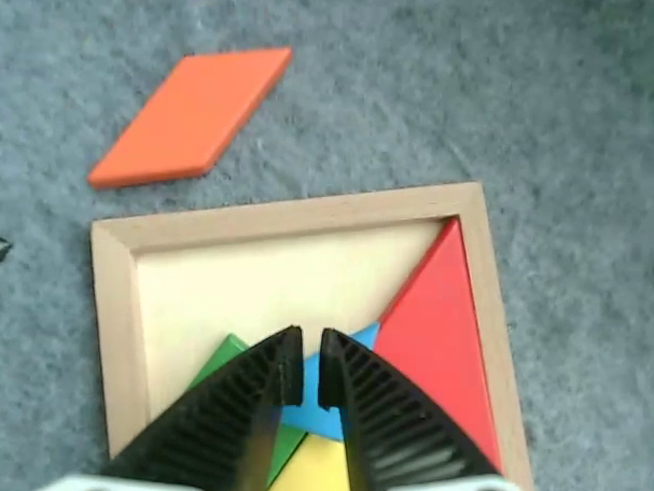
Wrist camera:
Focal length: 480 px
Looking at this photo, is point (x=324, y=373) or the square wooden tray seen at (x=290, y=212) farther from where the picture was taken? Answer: It's the square wooden tray seen at (x=290, y=212).
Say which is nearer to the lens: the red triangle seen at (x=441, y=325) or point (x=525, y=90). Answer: The red triangle seen at (x=441, y=325) is nearer the lens.
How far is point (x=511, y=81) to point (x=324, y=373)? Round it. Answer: Roughly 13 centimetres.
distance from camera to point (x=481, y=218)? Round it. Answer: Looks like 16 centimetres.
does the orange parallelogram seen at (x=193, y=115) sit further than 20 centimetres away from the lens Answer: No
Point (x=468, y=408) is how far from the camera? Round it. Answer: Looks like 15 centimetres.
